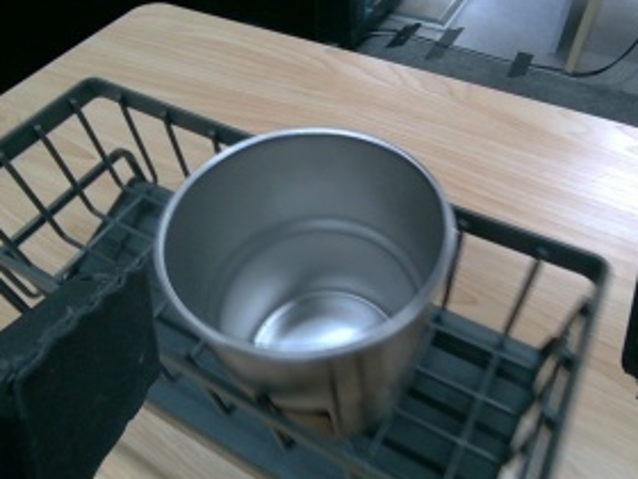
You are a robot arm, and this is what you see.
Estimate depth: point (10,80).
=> Estimated at 106.0 cm.
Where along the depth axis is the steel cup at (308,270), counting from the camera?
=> About 19.0 cm from the camera.
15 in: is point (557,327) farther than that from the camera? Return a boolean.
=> false
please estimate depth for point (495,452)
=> Point (495,452) sits about 18.3 cm away.
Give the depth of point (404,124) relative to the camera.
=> Approximately 35.2 cm.
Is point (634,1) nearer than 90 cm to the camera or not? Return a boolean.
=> false
